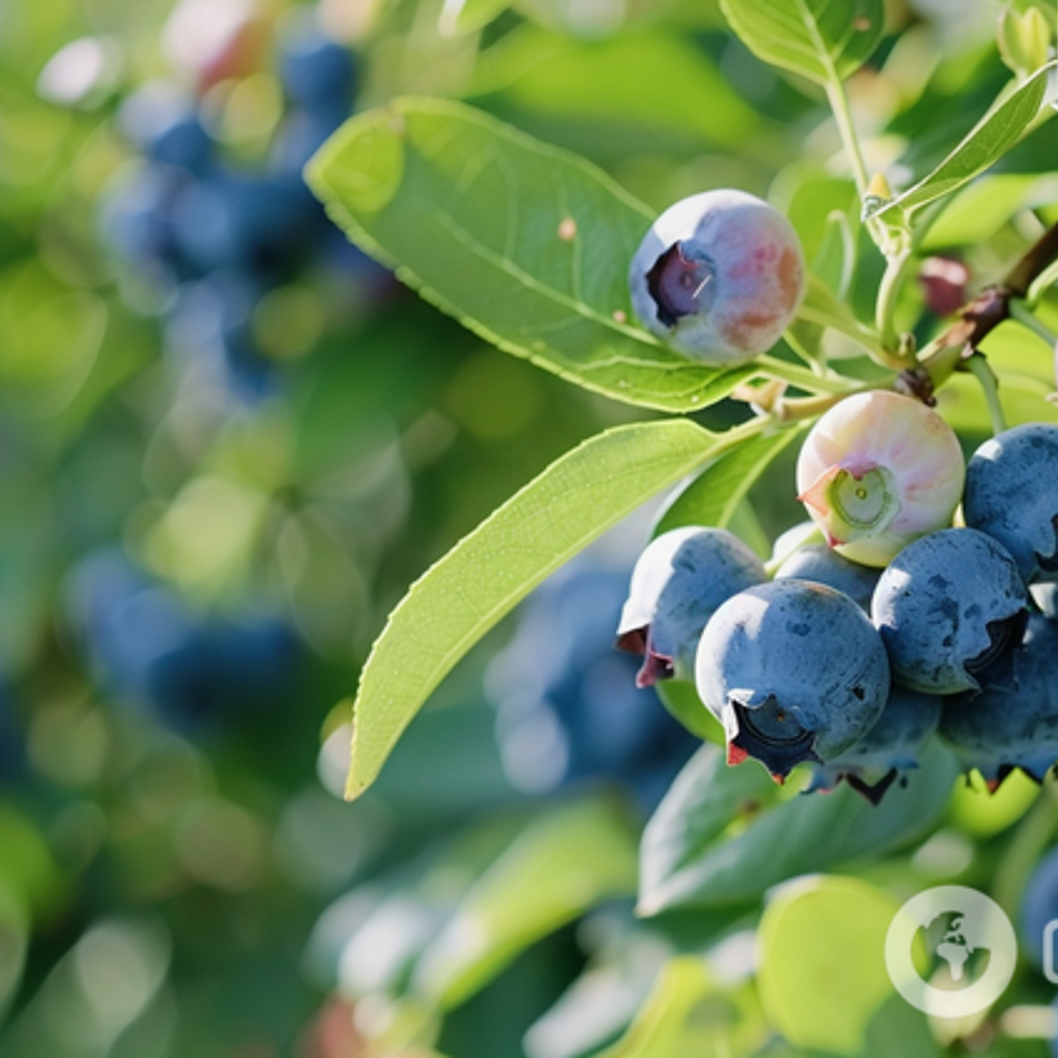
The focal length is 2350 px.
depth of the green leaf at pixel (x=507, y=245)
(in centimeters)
21.2 cm

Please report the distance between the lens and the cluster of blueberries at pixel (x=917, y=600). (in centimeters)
17.4 cm

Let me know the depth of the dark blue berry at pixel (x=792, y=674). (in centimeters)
17.1 cm

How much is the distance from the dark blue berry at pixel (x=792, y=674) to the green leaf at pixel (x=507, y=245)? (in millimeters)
59 mm

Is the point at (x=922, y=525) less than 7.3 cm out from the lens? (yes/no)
no

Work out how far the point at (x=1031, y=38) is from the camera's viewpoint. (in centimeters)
19.9 cm

